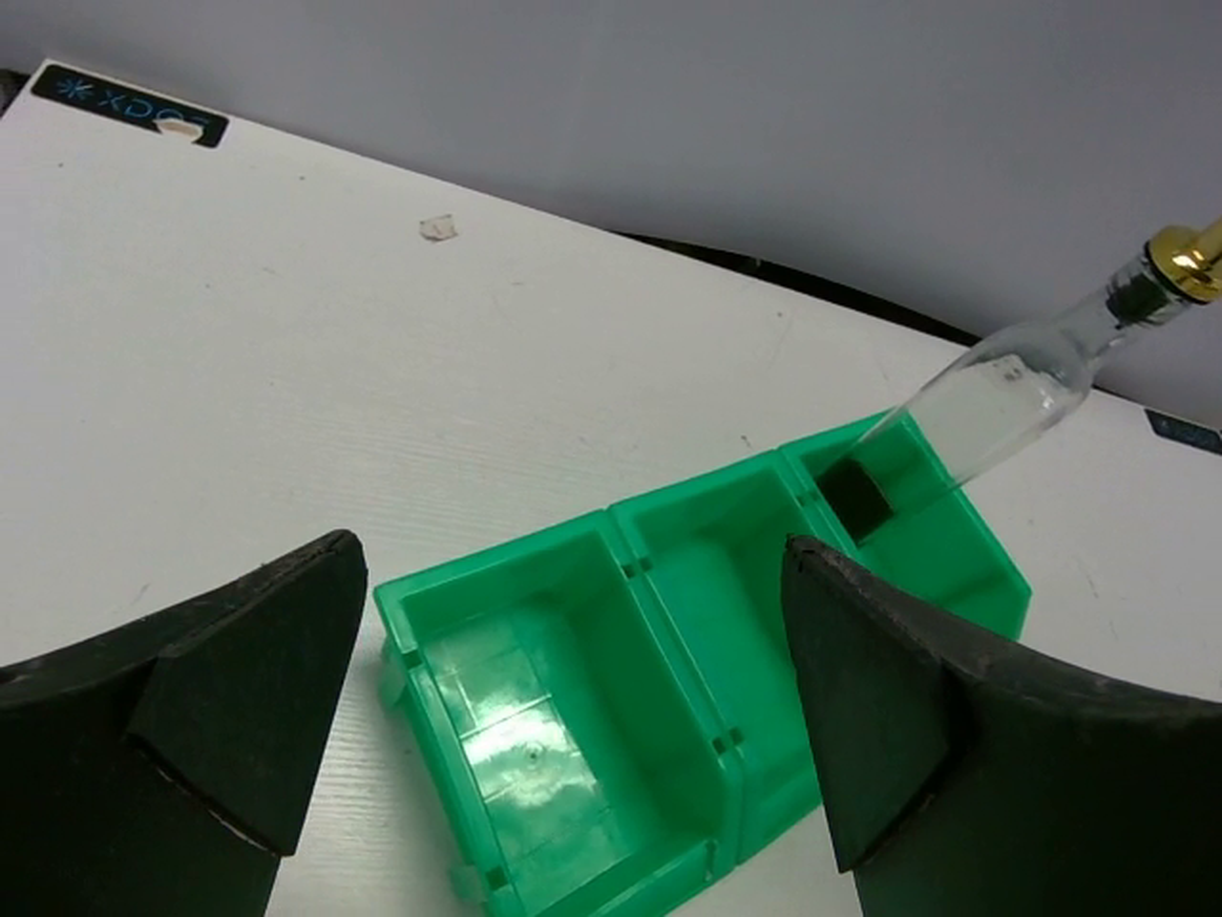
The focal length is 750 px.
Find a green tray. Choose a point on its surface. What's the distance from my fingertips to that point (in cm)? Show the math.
Where the fingertips would meet: pixel (569, 550), depth: about 14.9 cm
Green tray: pixel (587, 677), depth: about 40.7 cm
Ahead = object depth - fingertip depth = 40.7 - 14.9 = 25.8 cm
Right of the fingertips: about 0.0 cm
Down from the fingertips: about 9.8 cm
Total distance = sqrt(ahead^2 + right^2 + down^2) = sqrt(25.8^2 + 0.0^2 + 9.8^2) = 27.6 cm
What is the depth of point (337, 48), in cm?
49.3
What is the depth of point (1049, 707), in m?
0.063
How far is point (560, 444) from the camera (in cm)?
48.2
